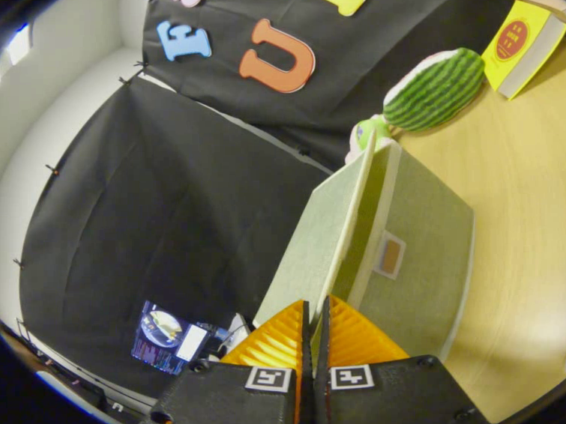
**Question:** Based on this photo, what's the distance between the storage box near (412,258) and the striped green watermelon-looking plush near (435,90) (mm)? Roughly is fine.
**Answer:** 390

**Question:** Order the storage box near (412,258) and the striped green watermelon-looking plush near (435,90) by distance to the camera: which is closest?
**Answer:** storage box

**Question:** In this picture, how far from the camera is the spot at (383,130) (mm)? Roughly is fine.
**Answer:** 540

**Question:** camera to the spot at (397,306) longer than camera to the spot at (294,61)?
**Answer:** No

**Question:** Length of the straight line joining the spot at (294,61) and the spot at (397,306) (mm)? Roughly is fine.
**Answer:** 825

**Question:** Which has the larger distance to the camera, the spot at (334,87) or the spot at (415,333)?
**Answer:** spot at (334,87)

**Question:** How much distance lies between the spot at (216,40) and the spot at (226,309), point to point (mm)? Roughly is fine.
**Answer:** 1332

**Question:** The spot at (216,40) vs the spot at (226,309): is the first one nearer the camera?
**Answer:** Yes

